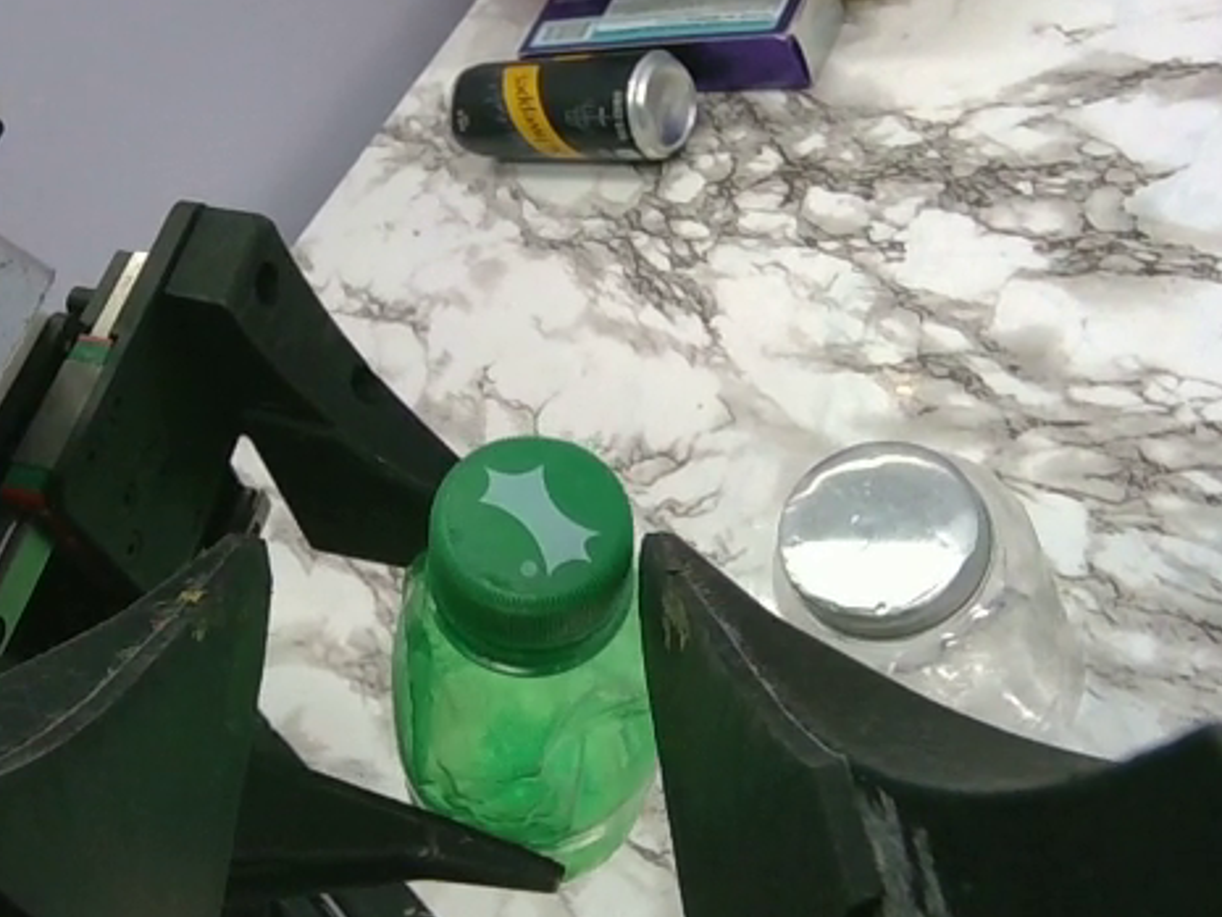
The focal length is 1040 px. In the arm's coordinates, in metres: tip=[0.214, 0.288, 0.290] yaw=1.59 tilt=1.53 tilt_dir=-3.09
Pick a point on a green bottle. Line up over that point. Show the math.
Green bottle: pixel (519, 655)
Spot straight below the gripper: (451, 562)
Offset right in the picture ≈ 0.003 m
Offset up in the picture ≈ -0.010 m
Picture right, in the arm's axes = (cos(yaw), sin(yaw)) = (cos(1.59), sin(1.59)) = (-0.019, 1.000)
Picture up, in the arm's axes = (-sin(yaw), cos(yaw)) = (-1.000, -0.019)
Move = offset right × picture right + offset up × picture up = 0.003 × (-0.019, 1.000) + (-0.010) × (-1.000, -0.019) = (0.010, 0.003) m
Goal = tip + move = (0.214, 0.288) + (0.010, 0.003) = (0.224, 0.291) m
Distance to move = √(0.010² + 0.003²) = 0.010 m
Already lined up (within 0.02 m)? 0.010 < 0.02, so yes
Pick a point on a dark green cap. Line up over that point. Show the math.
Dark green cap: pixel (529, 526)
Spot straight below the gripper: (451, 562)
Offset right in the picture ≈ 0.014 m
Offset up in the picture ≈ 0.001 m
Picture right, in the arm's axes = (cos(yaw), sin(yaw)) = (cos(1.59), sin(1.59)) = (-0.019, 1.000)
Picture up, in the arm's axes = (-sin(yaw), cos(yaw)) = (-1.000, -0.019)
Move = offset right × picture right + offset up × picture up = 0.014 × (-0.019, 1.000) + 0.001 × (-1.000, -0.019) = (-0.001, 0.014) m
Goal = tip + move = (0.214, 0.288) + (-0.001, 0.014) = (0.213, 0.302) m
Distance to move = √((-0.001)² + 0.014²) = 0.014 m
Already lined up (within 0.02 m)? 0.014 < 0.02, so yes
